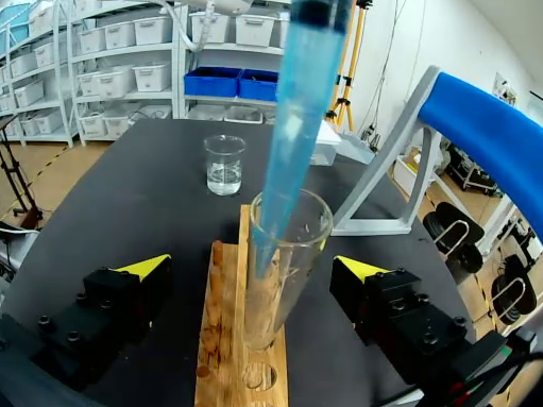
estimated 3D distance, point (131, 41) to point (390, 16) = 255.9 centimeters
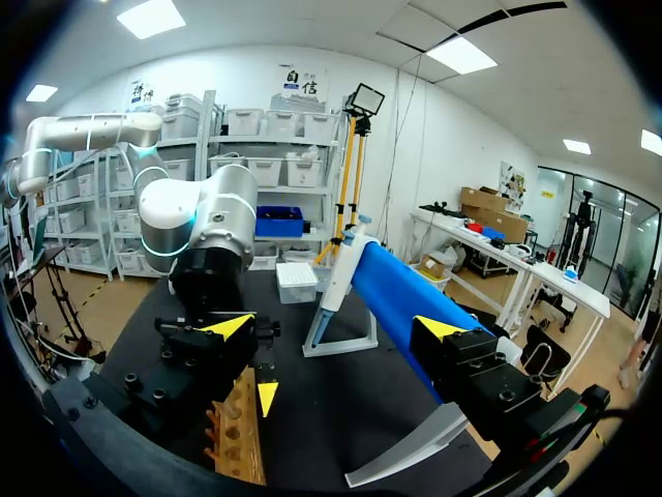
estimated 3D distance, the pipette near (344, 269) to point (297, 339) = 25.9 centimeters
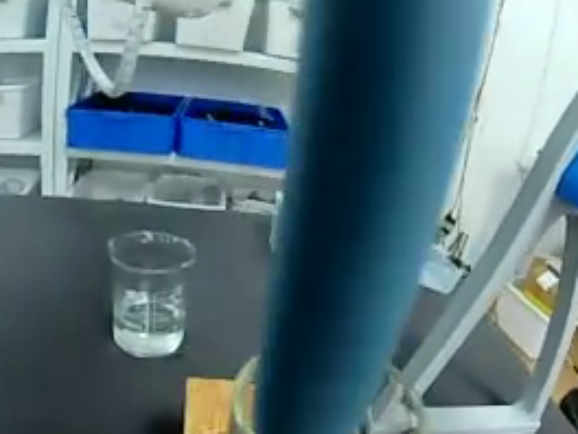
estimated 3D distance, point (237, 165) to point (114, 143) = 46.5 centimeters
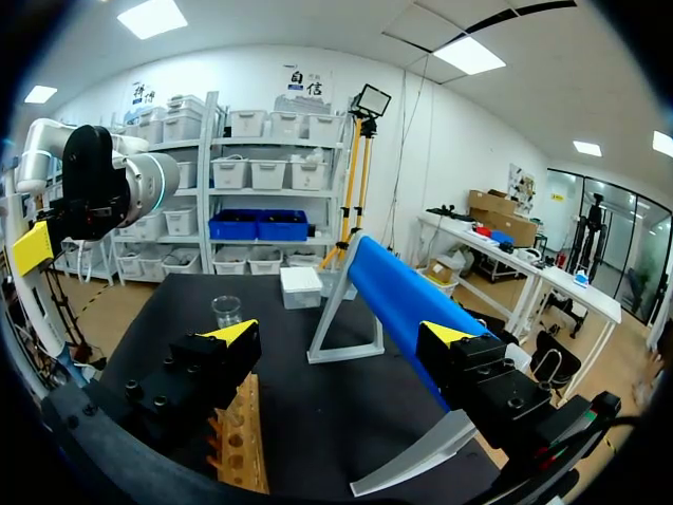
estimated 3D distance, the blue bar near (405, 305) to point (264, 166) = 161.9 centimeters
